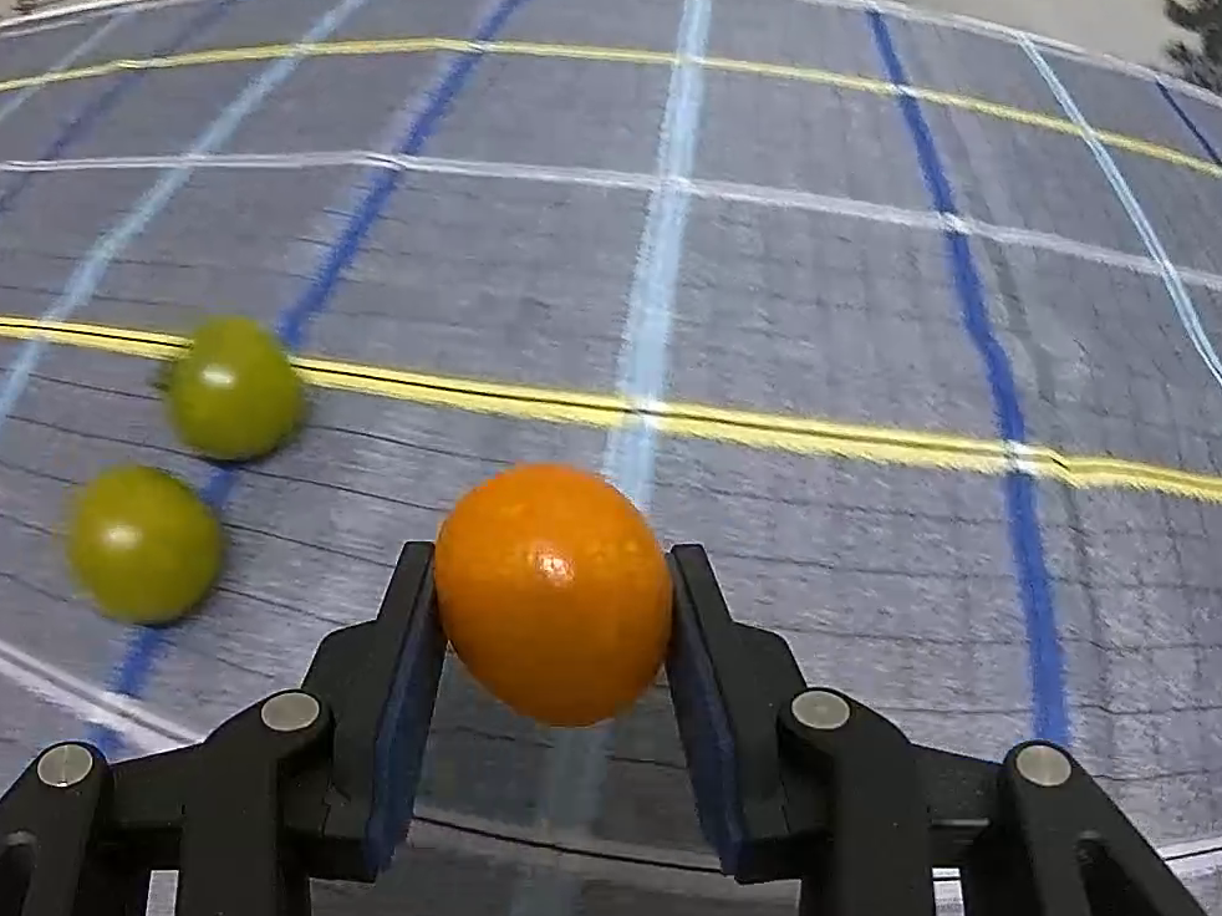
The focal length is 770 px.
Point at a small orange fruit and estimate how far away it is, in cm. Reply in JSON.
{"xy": [551, 590], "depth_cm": 9.8}
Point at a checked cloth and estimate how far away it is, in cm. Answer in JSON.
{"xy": [804, 296], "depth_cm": 22.6}
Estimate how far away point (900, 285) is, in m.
0.227
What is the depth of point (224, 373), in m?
0.175
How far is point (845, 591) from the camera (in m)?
0.160
